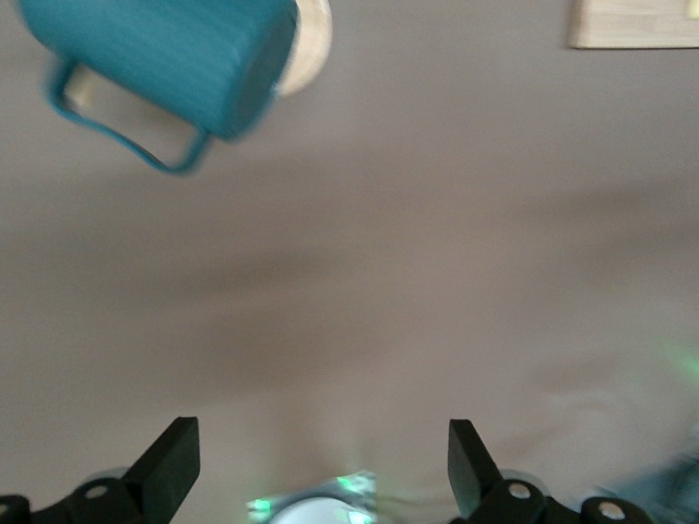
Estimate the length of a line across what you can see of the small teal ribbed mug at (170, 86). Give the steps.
True size ≈ 15.8 cm
Endpoints: (48, 86), (275, 86)
Apparent size = 275 − 48 = 227 px
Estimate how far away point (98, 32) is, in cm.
20.5
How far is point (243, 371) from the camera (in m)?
0.556
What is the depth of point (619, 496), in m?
0.950
